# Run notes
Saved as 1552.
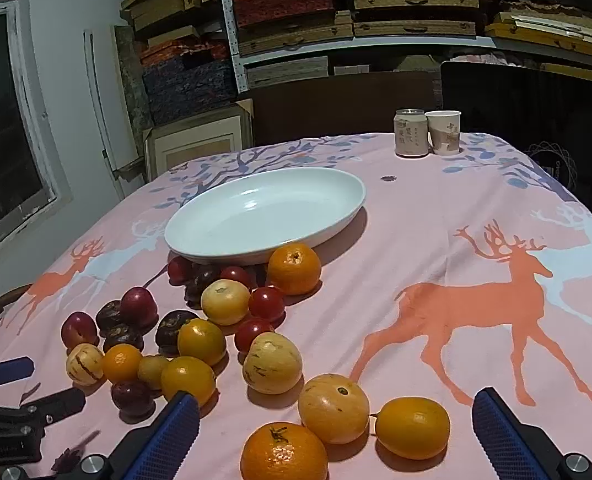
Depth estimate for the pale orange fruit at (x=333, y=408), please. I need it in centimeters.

about 16.1 cm

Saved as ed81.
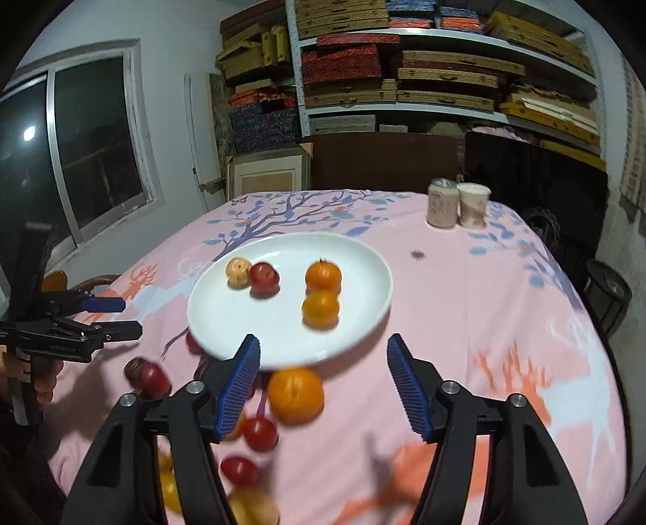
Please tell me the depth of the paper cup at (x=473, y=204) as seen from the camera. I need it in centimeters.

about 41.5 cm

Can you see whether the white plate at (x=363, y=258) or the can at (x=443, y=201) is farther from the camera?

the can

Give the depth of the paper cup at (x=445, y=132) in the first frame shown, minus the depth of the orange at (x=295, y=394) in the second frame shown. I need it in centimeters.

40.9 cm

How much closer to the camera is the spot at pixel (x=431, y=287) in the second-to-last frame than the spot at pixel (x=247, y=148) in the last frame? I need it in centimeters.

129.9 cm

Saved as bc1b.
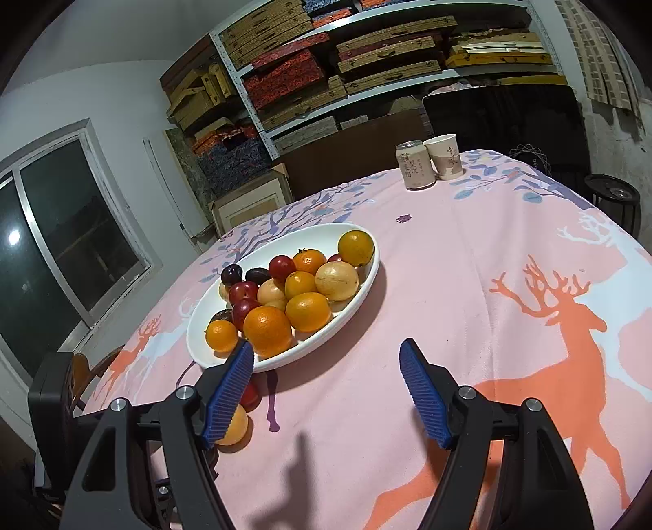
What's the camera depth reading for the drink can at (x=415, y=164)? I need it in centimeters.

about 41.8 cm

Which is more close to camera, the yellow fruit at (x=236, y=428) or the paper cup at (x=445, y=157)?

the yellow fruit

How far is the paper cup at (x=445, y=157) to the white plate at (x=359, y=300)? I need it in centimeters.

about 37.7 cm

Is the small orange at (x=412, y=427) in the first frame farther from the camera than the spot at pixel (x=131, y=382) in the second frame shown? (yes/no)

no

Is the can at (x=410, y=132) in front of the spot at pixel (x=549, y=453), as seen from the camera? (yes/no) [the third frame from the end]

no

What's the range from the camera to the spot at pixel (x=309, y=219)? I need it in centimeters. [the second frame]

about 54.8 cm

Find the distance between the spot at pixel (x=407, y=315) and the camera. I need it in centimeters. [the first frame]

about 24.7 cm

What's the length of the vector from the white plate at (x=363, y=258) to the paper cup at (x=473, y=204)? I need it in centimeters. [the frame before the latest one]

about 27.8 cm

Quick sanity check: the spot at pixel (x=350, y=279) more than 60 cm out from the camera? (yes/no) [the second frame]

no

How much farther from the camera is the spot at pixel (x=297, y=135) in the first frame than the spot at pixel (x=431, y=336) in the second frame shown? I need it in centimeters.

129.9 cm

